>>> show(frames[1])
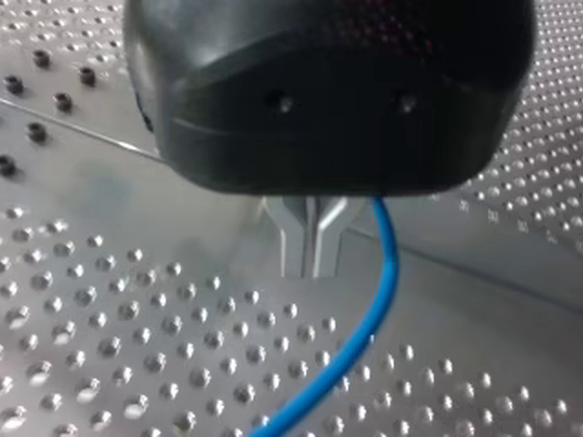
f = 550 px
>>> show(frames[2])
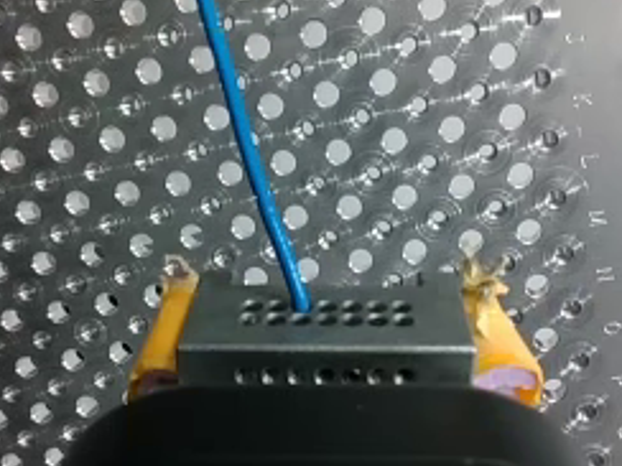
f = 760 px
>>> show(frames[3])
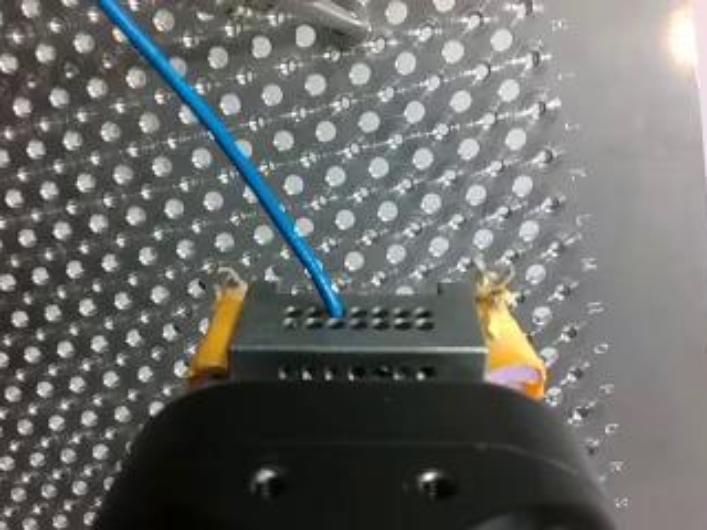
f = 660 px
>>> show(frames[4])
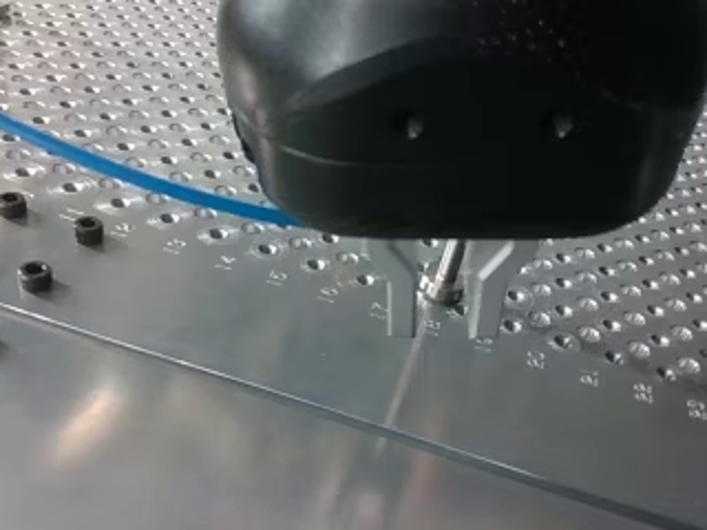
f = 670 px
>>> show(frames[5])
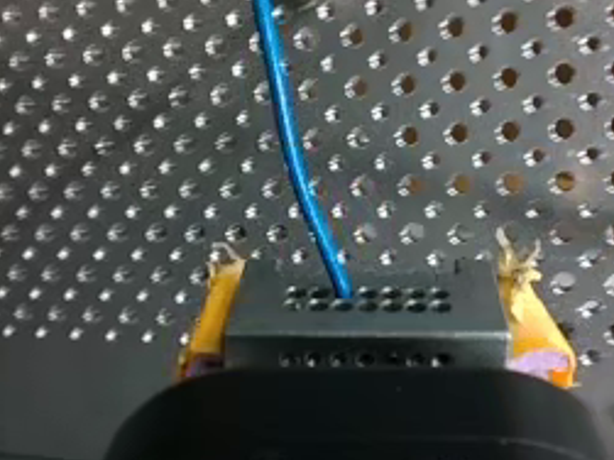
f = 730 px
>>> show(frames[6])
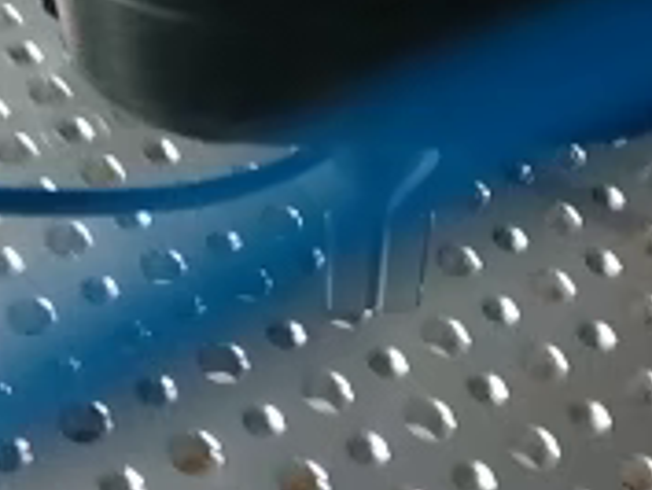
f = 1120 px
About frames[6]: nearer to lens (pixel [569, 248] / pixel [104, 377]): Pixel [104, 377].
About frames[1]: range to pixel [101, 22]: 0.385 m.
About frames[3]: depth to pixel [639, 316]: 0.294 m.
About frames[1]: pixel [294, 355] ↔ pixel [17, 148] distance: 0.180 m.
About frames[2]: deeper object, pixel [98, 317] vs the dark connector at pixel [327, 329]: Pixel [98, 317].
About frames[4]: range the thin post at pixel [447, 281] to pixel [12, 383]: 0.149 m.
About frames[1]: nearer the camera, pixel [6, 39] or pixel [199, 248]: Pixel [199, 248].
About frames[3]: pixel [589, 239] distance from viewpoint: 0.288 m.
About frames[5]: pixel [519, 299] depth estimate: 0.119 m.
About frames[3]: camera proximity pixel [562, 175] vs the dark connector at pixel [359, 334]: The dark connector at pixel [359, 334].
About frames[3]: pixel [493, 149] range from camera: 0.285 m.
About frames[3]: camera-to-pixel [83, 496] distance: 0.372 m.
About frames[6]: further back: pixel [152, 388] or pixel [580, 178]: Pixel [580, 178].
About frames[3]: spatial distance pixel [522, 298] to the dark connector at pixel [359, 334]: 0.205 m.
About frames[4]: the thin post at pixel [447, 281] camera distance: 0.258 m.
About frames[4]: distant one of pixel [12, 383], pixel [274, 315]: Pixel [274, 315].
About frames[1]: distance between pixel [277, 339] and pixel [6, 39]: 0.258 m.
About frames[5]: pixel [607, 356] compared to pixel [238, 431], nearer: Pixel [238, 431].
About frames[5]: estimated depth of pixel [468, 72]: 0.279 m.
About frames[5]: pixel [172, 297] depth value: 0.346 m.
